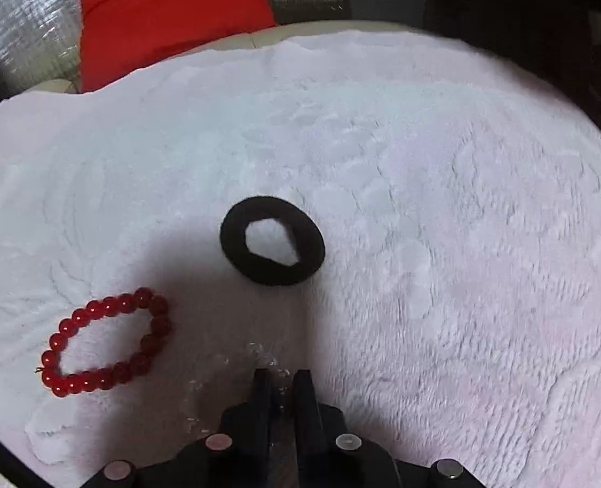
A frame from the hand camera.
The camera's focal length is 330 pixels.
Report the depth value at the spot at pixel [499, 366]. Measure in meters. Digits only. 0.105
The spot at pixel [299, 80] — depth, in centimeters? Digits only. 24.8
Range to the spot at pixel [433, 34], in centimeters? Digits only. 34.5
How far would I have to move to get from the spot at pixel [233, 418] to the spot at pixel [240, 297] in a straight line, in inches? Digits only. 2.3
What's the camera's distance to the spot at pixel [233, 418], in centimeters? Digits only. 8.5
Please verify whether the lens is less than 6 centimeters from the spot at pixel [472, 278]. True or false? False
